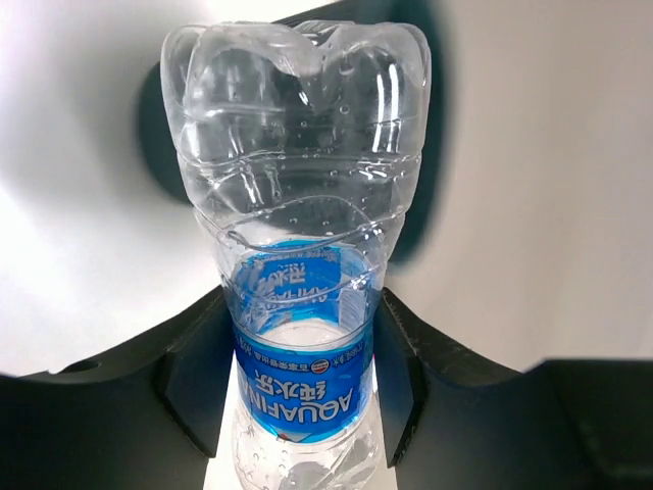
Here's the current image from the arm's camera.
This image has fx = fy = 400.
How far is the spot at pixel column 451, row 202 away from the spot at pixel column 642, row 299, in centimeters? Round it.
36 cm.

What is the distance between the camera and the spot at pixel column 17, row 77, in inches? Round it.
12 in.

